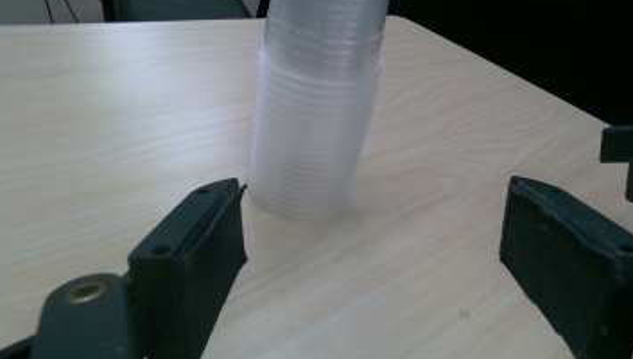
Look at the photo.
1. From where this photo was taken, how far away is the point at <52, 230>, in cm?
21.6 cm
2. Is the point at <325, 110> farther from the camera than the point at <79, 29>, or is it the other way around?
The point at <79, 29>
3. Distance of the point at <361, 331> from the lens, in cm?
19.8 cm
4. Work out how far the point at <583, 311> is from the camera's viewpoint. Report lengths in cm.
7.0 cm
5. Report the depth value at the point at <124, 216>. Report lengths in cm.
23.1 cm
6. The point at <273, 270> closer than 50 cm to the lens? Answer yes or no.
Yes
